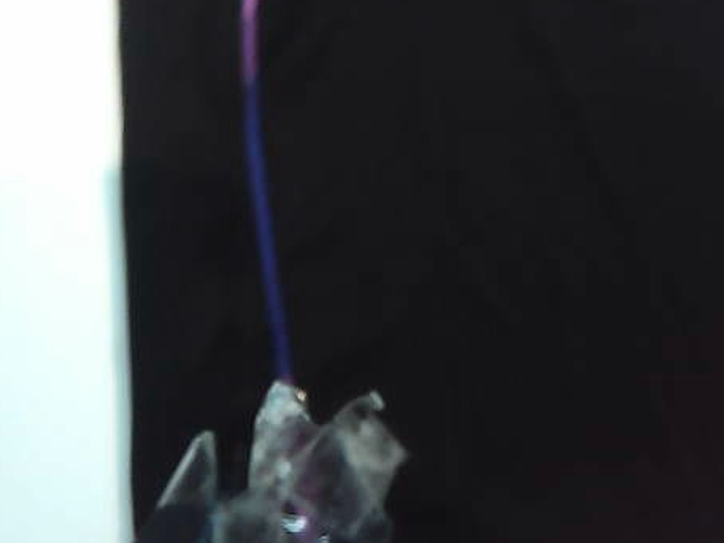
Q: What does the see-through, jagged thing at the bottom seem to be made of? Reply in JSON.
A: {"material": "clear plastic"}
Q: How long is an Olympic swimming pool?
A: An Olympic swimming pool is 50 metres long.
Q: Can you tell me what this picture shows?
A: A thin strand, pink at the top and blue below, runs down to some translucent, jagged pieces in front of a dark background, with a bright white area along the left.
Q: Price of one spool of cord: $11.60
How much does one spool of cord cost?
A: One spool of cord costs $11.60.
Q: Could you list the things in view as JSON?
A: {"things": ["thin blue and pink strand", "translucent jagged pieces", "dark background", "bright white area"]}
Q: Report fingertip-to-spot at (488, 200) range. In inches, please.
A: Roughly 5.8 in.
